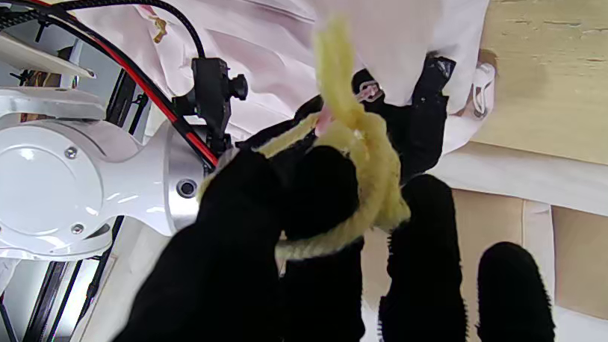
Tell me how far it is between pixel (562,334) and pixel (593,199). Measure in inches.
about 6.3 inches
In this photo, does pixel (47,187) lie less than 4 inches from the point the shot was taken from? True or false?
false
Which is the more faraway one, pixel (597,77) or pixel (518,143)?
pixel (518,143)
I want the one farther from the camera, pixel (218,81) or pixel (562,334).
pixel (562,334)
